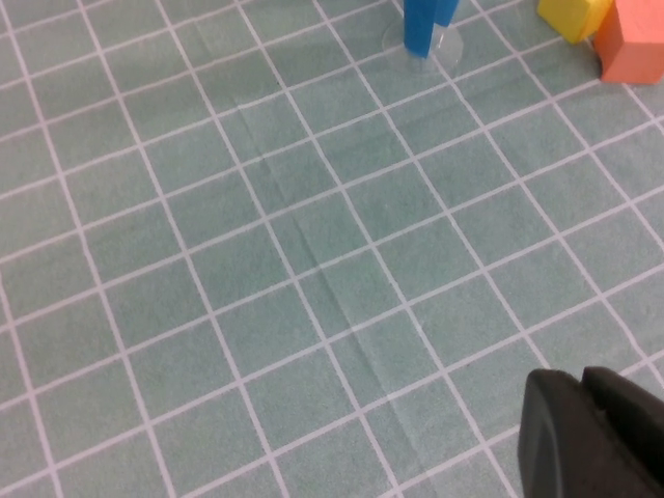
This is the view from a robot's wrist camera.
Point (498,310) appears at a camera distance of 36.1cm.
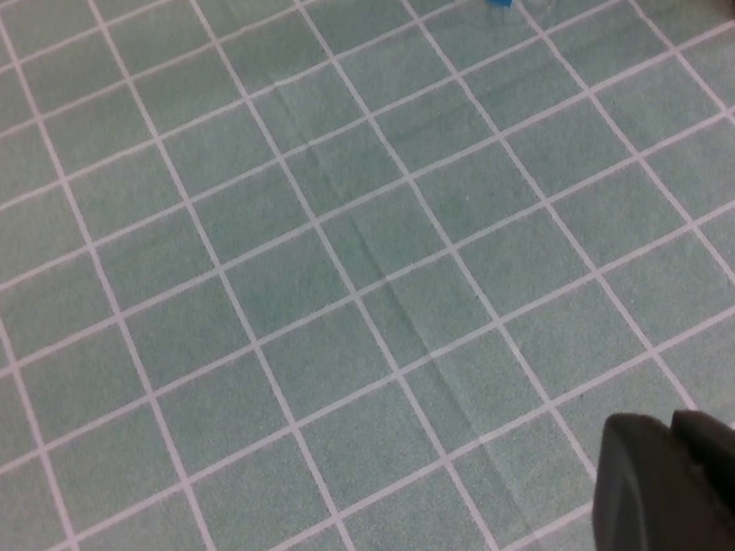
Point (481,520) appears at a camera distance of 32.3cm.
